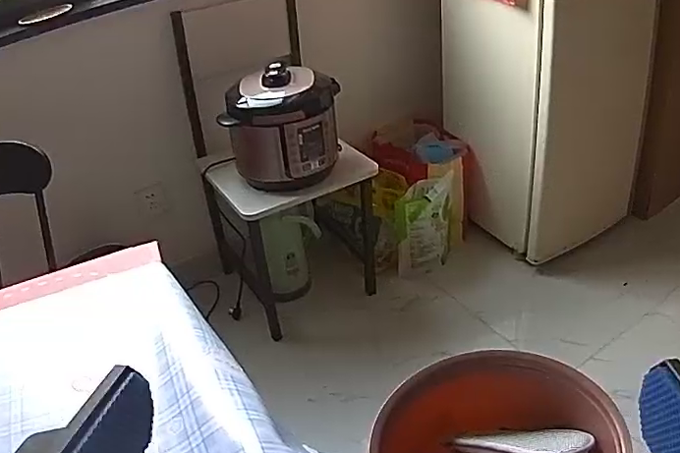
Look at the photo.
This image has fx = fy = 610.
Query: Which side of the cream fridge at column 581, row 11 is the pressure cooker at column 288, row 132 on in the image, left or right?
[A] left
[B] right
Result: A
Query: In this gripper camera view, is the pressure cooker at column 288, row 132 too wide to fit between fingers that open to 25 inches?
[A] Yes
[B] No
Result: B
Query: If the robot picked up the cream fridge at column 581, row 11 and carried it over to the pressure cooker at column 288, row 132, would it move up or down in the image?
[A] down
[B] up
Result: A
